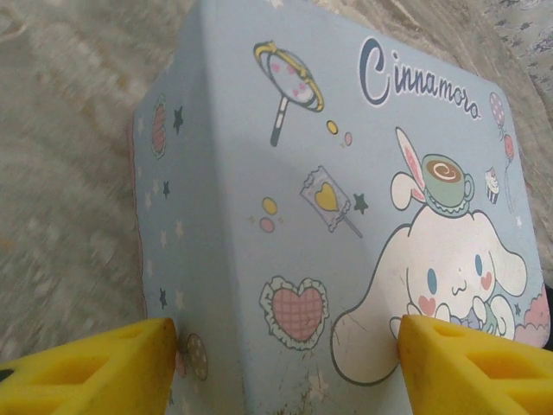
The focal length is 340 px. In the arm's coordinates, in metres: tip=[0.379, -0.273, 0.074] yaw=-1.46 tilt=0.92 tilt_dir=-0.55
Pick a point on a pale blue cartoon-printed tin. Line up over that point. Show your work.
Pale blue cartoon-printed tin: pixel (331, 190)
Where the gripper would land: (285, 335)
Offset right in the image: about 0.001 m
Offset up in the image: about 0.037 m
Image right, in the arm's axes = (cos(yaw), sin(yaw)) = (cos(-1.46), sin(-1.46)) = (0.111, -0.994)
Image up, in the arm's axes = (-sin(yaw), cos(yaw)) = (0.994, 0.111)
Move = offset right * image right + offset up * image up = 0.001 * (0.111, -0.994) + 0.037 * (0.994, 0.111) = (0.037, 0.003) m
Goal = tip + move = (0.379, -0.273) + (0.037, 0.003) = (0.416, -0.270) m
Distance to move = sqrt(0.037^2 + 0.003^2) = 0.037 m
Lined up already (within 0.02 m)? 0.037 >= 0.02, so no
